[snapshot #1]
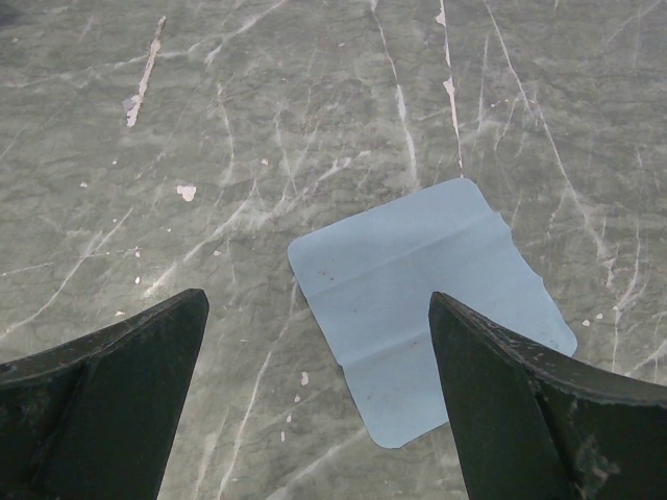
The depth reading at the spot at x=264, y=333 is 228mm.
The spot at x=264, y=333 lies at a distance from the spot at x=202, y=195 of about 97mm.
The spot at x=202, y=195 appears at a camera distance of 257mm.
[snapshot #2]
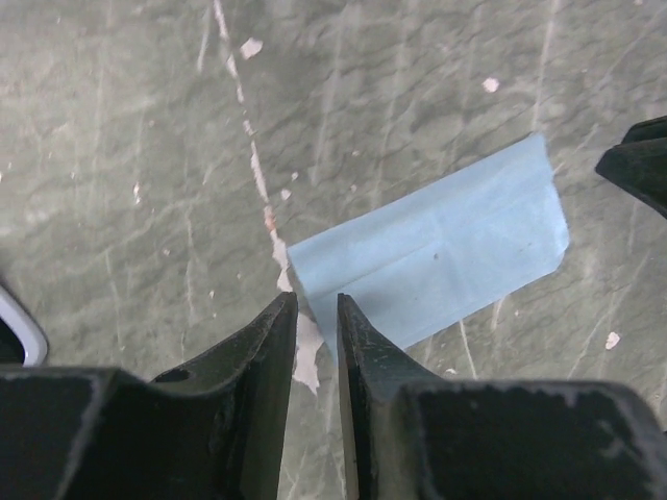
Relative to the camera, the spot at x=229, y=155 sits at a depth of 167mm.
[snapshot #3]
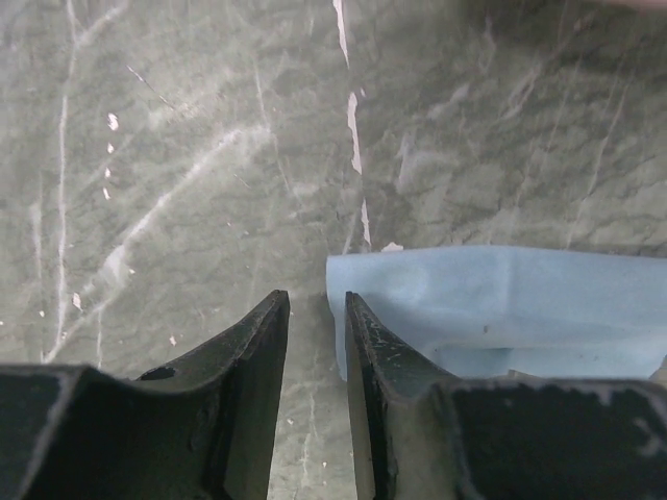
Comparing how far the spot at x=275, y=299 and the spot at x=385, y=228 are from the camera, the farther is the spot at x=385, y=228.
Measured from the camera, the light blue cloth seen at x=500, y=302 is 155mm away.
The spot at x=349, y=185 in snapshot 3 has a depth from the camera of 164mm.
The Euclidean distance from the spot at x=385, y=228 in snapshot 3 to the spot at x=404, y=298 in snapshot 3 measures 29mm.
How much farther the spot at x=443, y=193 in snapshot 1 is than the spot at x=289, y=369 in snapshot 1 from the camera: 50mm.
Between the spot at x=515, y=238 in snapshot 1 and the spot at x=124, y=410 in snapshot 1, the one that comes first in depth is the spot at x=124, y=410 in snapshot 1.
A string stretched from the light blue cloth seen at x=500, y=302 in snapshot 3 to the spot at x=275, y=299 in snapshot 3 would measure 86mm.
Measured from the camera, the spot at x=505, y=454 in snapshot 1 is 86mm away.
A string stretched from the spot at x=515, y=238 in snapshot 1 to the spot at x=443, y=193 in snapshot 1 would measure 55mm.
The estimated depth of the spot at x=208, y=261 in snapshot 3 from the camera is 176mm.
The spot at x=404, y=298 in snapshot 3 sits 159mm from the camera.
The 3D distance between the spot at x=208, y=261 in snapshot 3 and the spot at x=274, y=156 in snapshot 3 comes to 53mm.
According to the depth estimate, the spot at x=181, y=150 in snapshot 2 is 163mm from the camera.
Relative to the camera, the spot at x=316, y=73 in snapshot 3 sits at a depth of 159mm.
